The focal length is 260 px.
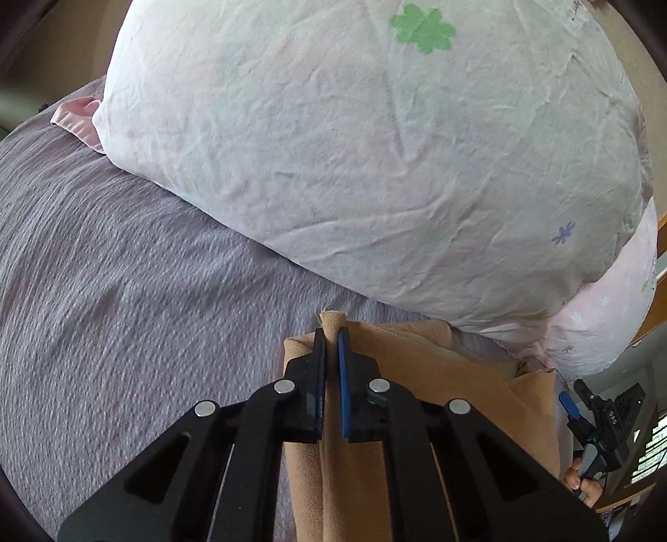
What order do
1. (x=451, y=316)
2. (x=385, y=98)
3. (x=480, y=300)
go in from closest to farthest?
(x=385, y=98) → (x=480, y=300) → (x=451, y=316)

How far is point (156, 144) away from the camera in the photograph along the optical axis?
9.8 centimetres

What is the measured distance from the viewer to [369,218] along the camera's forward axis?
4.32 inches

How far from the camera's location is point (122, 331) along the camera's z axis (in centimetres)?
8.9

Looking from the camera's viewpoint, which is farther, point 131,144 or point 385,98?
point 131,144

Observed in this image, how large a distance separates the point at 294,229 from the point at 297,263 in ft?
0.09

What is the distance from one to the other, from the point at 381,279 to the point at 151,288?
4.88 inches

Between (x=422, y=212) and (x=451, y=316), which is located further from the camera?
(x=451, y=316)

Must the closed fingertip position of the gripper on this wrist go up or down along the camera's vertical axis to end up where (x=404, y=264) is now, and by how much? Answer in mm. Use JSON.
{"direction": "up", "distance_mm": 39}

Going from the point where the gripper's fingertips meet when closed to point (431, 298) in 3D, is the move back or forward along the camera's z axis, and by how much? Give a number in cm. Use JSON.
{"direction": "forward", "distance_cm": 2.5}

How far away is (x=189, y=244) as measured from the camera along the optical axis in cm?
12.5

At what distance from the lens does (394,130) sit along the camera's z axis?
0.272 feet

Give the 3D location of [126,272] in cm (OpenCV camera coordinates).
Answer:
(-10.5, 0.0, 10.0)

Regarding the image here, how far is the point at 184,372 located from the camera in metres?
0.10

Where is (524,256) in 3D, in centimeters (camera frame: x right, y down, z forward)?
(11.5, -0.9, 12.4)

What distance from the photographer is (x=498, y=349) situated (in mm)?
264

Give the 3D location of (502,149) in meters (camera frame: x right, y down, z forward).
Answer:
(0.072, -0.052, 0.083)

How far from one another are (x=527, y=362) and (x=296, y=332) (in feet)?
1.18

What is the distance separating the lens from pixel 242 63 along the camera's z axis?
69mm

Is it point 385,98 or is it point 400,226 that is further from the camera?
point 400,226

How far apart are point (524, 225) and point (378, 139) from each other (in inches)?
3.59

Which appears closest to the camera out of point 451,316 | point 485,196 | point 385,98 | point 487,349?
point 385,98

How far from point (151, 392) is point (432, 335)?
198 mm

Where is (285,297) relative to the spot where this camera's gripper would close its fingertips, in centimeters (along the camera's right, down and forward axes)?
(-2.7, -2.0, 1.4)

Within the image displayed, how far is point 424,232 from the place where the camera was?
0.368 feet

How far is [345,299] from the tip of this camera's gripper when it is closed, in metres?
0.04

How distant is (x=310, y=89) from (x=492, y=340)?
31.6cm
